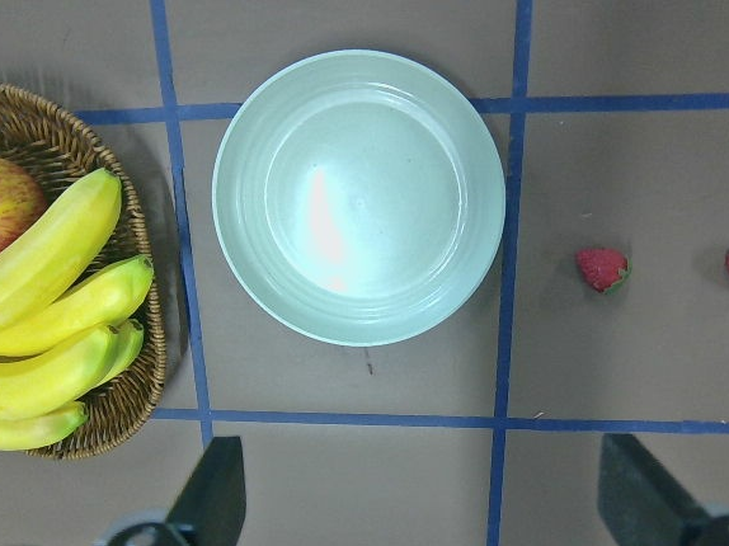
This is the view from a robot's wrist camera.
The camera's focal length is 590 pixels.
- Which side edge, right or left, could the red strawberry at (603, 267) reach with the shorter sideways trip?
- Right.
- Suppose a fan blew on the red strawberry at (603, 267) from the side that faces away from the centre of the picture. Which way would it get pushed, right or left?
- Left.
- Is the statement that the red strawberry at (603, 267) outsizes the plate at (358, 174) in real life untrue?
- Yes.
